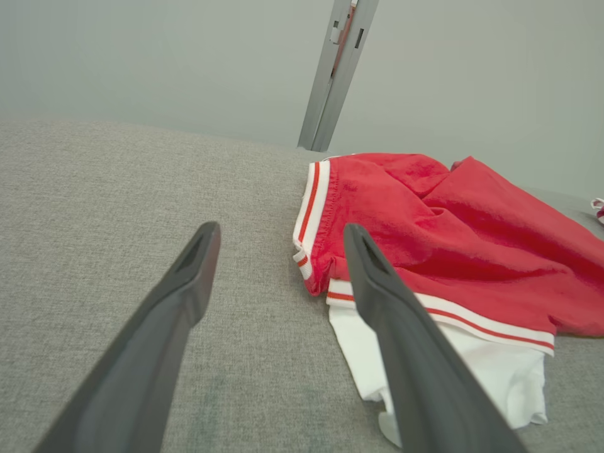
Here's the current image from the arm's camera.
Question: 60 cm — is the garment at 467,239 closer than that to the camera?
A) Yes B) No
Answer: A)

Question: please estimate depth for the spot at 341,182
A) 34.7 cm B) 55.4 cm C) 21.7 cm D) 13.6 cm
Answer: C)

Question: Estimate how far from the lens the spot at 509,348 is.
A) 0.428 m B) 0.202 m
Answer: B)

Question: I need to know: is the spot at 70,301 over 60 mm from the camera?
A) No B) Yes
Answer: B)

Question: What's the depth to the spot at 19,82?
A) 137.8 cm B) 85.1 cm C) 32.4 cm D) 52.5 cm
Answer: D)

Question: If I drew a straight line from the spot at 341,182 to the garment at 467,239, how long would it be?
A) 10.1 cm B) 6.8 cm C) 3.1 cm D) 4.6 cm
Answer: A)

